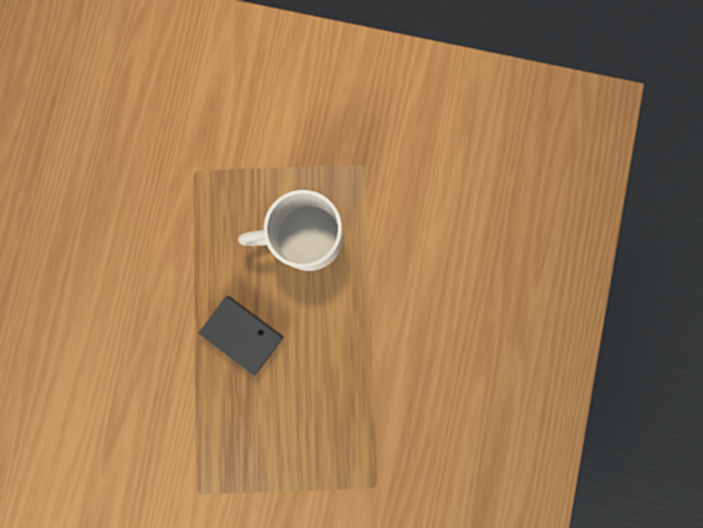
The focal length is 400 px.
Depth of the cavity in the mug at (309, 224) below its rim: 62 millimeters
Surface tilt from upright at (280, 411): 90°
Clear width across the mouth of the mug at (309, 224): 72 millimeters
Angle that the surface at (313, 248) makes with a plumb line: 90°
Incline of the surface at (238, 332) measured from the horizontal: 0°
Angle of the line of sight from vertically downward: 4°
